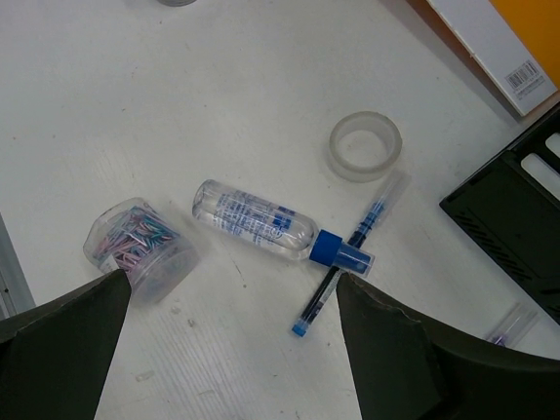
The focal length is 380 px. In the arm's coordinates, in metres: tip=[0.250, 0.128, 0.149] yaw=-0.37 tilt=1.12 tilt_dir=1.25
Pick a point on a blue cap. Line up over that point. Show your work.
Blue cap: at (327, 246)
Spot straight below the gripper: (258, 305)
Offset right in the picture ≈ 0.048 m
Offset up in the picture ≈ 0.037 m
Picture right, in the arm's axes = (cos(yaw), sin(yaw)) = (cos(-0.37), sin(-0.37)) = (0.932, -0.362)
Picture up, in the arm's axes = (-sin(yaw), cos(yaw)) = (0.362, 0.932)
Move = offset right · picture right + offset up · picture up = 0.048 · (0.932, -0.362) + 0.037 · (0.362, 0.932) = (0.058, 0.017) m
New position = tip + move = (0.250, 0.128) + (0.058, 0.017) = (0.308, 0.145) m
Length of the move = √(0.058² + 0.017²) = 0.060 m
Lined up already (within 0.02 m)? 0.060 ≥ 0.02, so no
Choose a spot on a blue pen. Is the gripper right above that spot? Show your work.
Blue pen: at (396, 182)
Spot straight below the gripper: (258, 305)
Offset right in the picture ≈ 0.104 m
Offset up in the picture ≈ 0.090 m
Picture right, in the arm's axes = (cos(yaw), sin(yaw)) = (cos(-0.37), sin(-0.37)) = (0.932, -0.362)
Picture up, in the arm's axes = (-sin(yaw), cos(yaw)) = (0.362, 0.932)
Move = offset right · picture right + offset up · picture up = 0.104 · (0.932, -0.362) + 0.090 · (0.362, 0.932) = (0.130, 0.046) m
New position = tip + move = (0.250, 0.128) + (0.130, 0.046) = (0.380, 0.174) m
Length of the move = √(0.130² + 0.046²) = 0.138 m
Lined up (within 0.02 m)? 0.138 ≥ 0.02, so no
